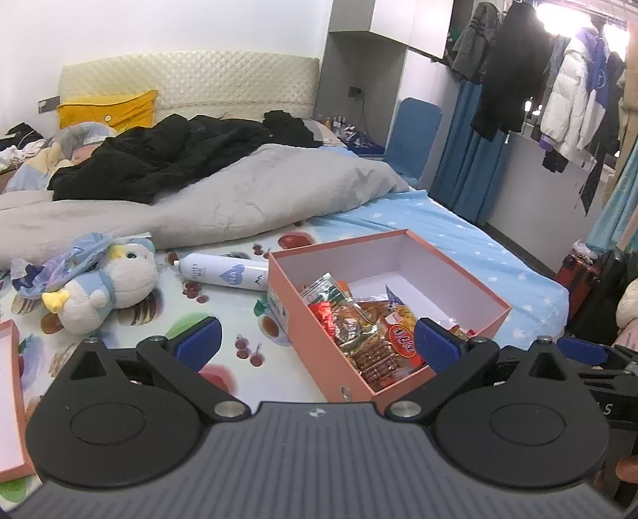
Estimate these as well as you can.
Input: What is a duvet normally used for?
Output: It keeps a person warm while they sleep.
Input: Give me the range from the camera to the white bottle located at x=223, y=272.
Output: 558 mm
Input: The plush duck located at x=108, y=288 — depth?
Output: 418 mm
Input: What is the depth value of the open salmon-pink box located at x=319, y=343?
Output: 390 mm
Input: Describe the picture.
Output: A gripper faces an open pink box of packaged snacks on a bed, with a plush duck and a white cylinder nearby and clothes hanging in the background.
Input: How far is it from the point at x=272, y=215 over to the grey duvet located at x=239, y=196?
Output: 112 mm
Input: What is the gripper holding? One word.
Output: Nothing
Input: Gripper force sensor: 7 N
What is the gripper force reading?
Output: 7 N
